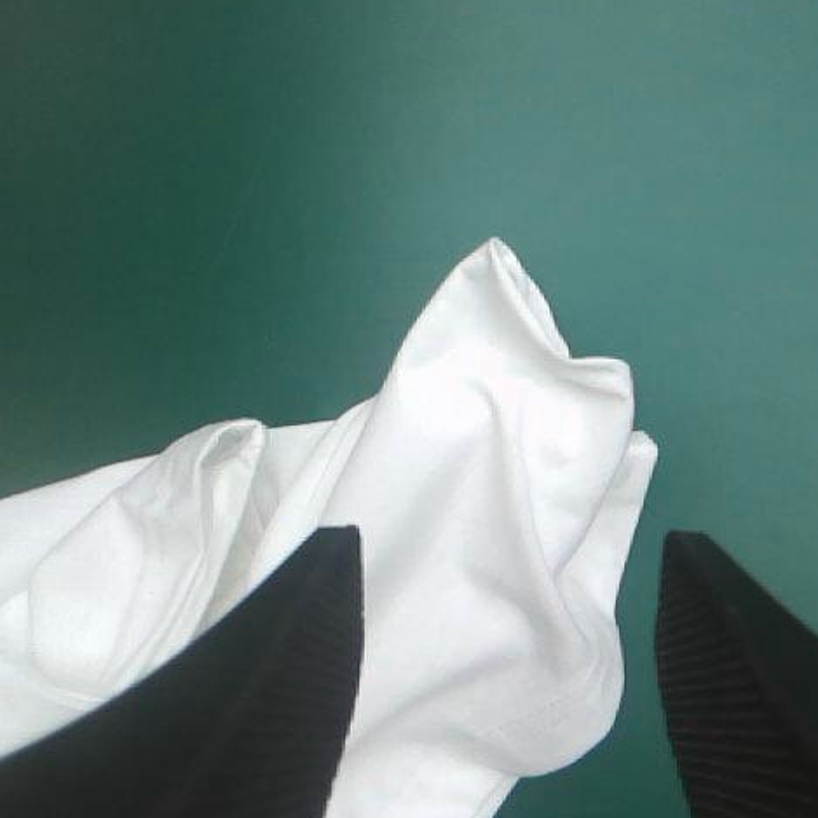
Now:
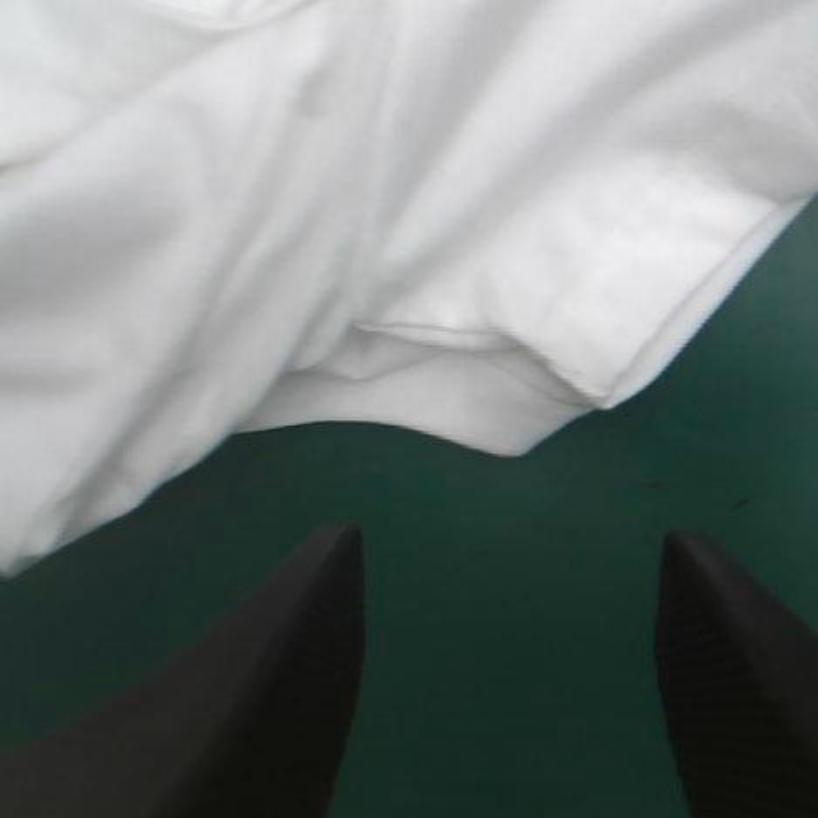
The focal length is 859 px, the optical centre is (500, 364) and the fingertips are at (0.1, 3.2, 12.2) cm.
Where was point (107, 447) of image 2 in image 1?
out of view
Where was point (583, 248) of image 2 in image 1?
[374, 812]
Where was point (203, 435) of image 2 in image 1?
out of view
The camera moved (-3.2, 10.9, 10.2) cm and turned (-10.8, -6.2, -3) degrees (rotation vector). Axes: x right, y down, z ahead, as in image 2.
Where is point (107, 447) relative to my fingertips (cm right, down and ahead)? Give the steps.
In image 1: out of view, so can't triangulate
Estimated depth ≈ 19.7 cm
Right of the camera = (x − centre x) × depth / focal length = (107 − 500) × 19.7 / 859 = -9.0 cm
Down from the camera = (y − centre y) × depth / focal length = (447 − 364) × 19.7 / 859 = 1.9 cm
Offset = (right, down, depth) − fingertips = (-9.0, 1.9, 19.7) − (0.1, 3.2, 12.2) = (-9.1, -1.3, 7.5) cm
If I closed now, would that point be between the fingertips? no
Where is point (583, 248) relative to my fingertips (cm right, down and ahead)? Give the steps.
In image 1: (374, 812)
Lens distortion: small
Corrected for the turn = (374, 812) rotated by (10.8, 6.2, 3) degrees = (457, 615)
Disparity in y = 615 − 248 = 367 px
Pixels from centre = 615 − 364 = 251 px
Depth = (focal length × move down − pixels from centre × move ahead) / disparity = (859 × 10.9 − 251 × 10.2) / 367 = (9363.1 − 2560.2) / 367 = 6802.9 / 367 = 18.5 cm
Right of the camera = (x − centre x) × depth / focal length = (583 − 500) × 18.5 / 859 = 1.8 cm
Down from the camera = (y − centre y) × depth / focal length = (248 − 364) × 18.5 / 859 = -2.5 cm
Offset = (right, down, depth) − fingertips = (1.8, -2.5, 18.5) − (0.1, 3.2, 12.2) = (1.7, -5.7, 6.3) cm
If I closed now, would that point be between the fingertips? no
